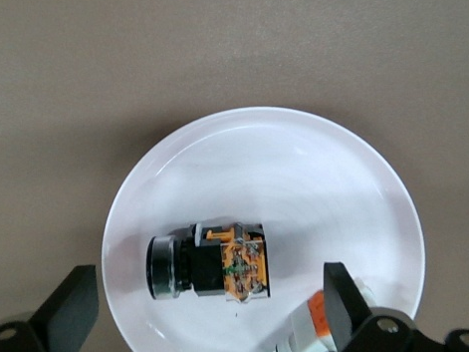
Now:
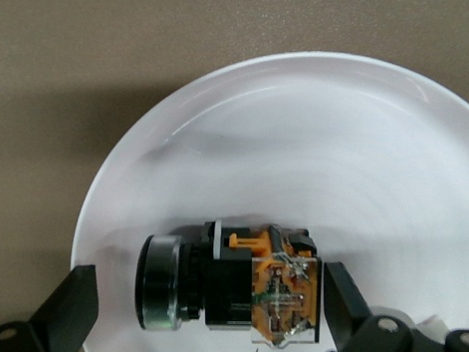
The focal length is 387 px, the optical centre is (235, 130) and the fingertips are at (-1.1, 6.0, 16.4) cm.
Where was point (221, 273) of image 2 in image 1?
[202, 256]
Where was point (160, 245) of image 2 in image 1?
[160, 243]
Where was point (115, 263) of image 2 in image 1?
[130, 257]
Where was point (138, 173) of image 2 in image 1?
[143, 194]
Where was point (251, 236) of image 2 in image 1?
[222, 231]
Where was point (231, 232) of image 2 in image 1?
[208, 230]
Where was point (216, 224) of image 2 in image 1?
[197, 225]
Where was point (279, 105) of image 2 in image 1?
[234, 141]
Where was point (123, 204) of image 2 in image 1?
[135, 217]
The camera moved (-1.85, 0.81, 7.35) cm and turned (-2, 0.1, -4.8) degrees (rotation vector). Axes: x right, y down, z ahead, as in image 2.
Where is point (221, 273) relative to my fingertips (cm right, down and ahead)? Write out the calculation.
Same point in image 1: (202, 256)
Lens distortion: small
Corrected for the turn = (202, 256) rotated by (2, -0.1, 4.8) degrees = (192, 238)
Shift in y = 238 − 273 = -35 px
Pixels from centre = 238 − 130 = 108 px
Depth = (focal length × move down − pixels from centre × move ahead) ÷ shift = (387 × 0.81 − 108 × 7.35) ÷ (-35) = (313.47 − 793.8) ÷ (-35) = -480.33 ÷ (-35) = 13.7 cm
Right of the camera = (x − centre x) × depth ÷ focal length = (221 − 235) × 13.7 ÷ 387 = -0.5 cm
Down from the camera = (y − centre y) × depth ÷ focal length = (273 − 130) × 13.7 ÷ 387 = 5.1 cm
Offset = (right, down, depth) − fingertips = (-0.5, 5.1, 13.7) − (-1.1, 6.0, 16.4) = (0.6, -0.9, -2.7) cm
Would the fingertips close on that exact spot? maybe
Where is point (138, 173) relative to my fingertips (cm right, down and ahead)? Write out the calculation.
Same point in image 1: (143, 194)
Lens distortion: small
Corrected for the turn = (143, 194) rotated by (2, -0.1, 4.8) degrees = (138, 172)
Shift in y = 172 − 173 = -1 px, too small to triangulate
Estimated depth ≈ 15.2 cm
Right of the camera = (x − centre x) × depth ÷ focal length = (138 − 235) × 15.2 ÷ 387 = -3.8 cm
Down from the camera = (y − centre y) × depth ÷ focal length = (173 − 130) × 15.2 ÷ 387 = 1.7 cm
Offset = (right, down, depth) − fingertips = (-3.8, 1.7, 15.2) − (-1.1, 6.0, 16.4) = (-2.7, -4.3, -1.2) cm
Would the fingertips close on that exact spot? no
